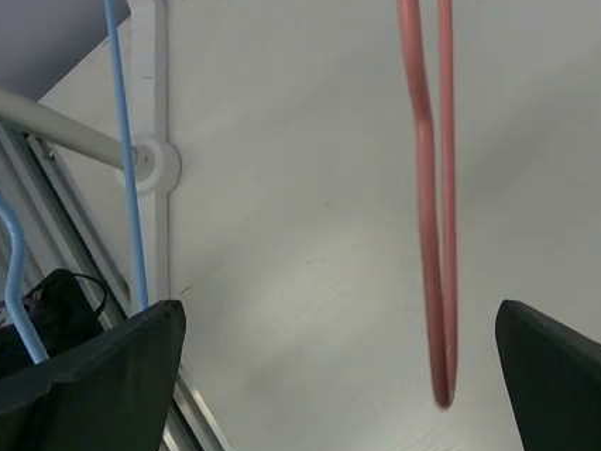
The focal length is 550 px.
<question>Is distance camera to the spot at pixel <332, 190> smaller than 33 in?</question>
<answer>yes</answer>
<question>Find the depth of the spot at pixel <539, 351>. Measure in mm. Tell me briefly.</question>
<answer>The spot at pixel <539, 351> appears at a camera distance of 114 mm.</answer>
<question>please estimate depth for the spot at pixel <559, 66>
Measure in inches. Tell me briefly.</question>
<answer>From the viewpoint of this photo, the spot at pixel <559, 66> is 17.3 in away.</answer>
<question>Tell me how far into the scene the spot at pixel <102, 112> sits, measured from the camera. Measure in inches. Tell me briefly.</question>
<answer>Seen from the camera, the spot at pixel <102, 112> lies at a depth of 23.4 in.</answer>
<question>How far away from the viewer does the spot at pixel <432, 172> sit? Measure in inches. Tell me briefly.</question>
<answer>In camera coordinates, the spot at pixel <432, 172> has a depth of 18.0 in.</answer>
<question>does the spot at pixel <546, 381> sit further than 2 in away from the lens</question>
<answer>yes</answer>
